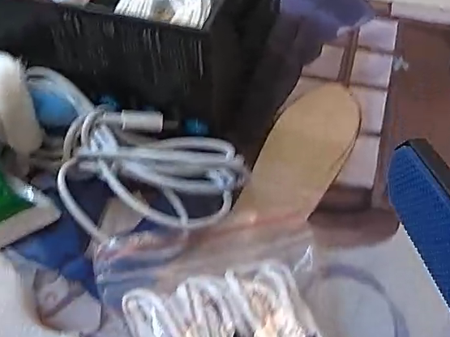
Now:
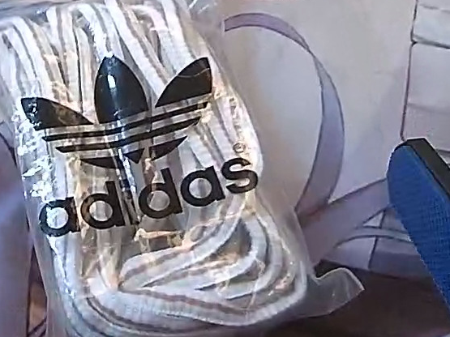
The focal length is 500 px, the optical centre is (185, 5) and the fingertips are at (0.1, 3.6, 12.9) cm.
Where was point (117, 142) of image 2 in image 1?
out of view
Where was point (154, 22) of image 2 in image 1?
[270, 302]
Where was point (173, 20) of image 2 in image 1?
[285, 299]
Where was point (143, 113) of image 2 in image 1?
out of view
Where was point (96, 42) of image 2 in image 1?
[225, 323]
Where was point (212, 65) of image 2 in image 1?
out of view
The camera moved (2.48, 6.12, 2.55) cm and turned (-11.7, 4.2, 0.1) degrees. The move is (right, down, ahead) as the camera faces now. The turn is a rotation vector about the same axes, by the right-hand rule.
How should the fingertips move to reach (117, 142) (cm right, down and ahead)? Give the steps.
Match in image 1: out of view, so can't triangulate
Depth by eye ≈ 10.5 cm
Right of the camera = (x − centre x) × depth ÷ focal length = (117 − 185) × 10.5 ÷ 500 = -1.4 cm
Down from the camera = (y − centre y) × depth ÷ focal length = (142 − 5) × 10.5 ÷ 500 = 2.9 cm
From the fingertips = (right, down, depth) − fingertips = (-1.4, 2.9, 10.5) − (0.1, 3.6, 12.9) = (-1.5, -0.7, -2.4) cm
Would the fingertips close on that exact spot? maybe
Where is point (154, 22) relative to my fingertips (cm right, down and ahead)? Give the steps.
Match in image 1: (270, 302)
Lens distortion: too large to triangulate
Depth by eye ≈ 13.2 cm
Right of the camera = (x − centre x) × depth ÷ focal length = (154 − 185) × 13.2 ÷ 500 = -0.8 cm
Down from the camera = (y − centre y) × depth ÷ focal length = (22 − 5) × 13.2 ÷ 500 = 0.4 cm
From the fingertips = (right, down, depth) − fingertips = (-0.8, 0.4, 13.2) − (0.1, 3.6, 12.9) = (-0.9, -3.2, 0.3) cm
Would the fingertips close on that exact spot? no
